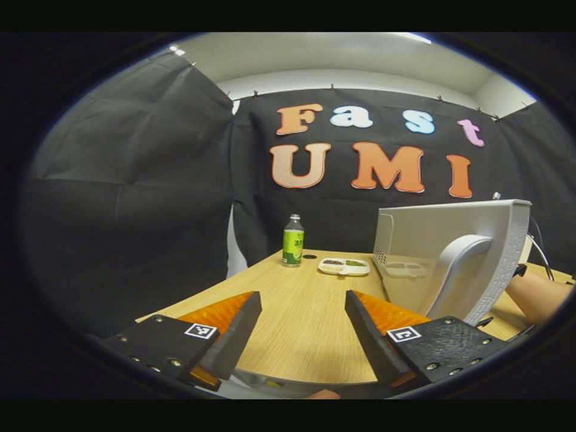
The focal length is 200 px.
Which is the more distant of the point at (253, 149) and the point at (378, 188)?
Answer:
the point at (253, 149)
dist the point at (420, 269) to the point at (341, 336)? Report lengths in inches.
Answer:
about 6.5in
Need depth of the point at (267, 189) from the camera. Report lengths in inches.
Answer:
about 40.5in
Let me know the depth of the point at (400, 302). Report lengths in inches.
Answer:
about 10.1in
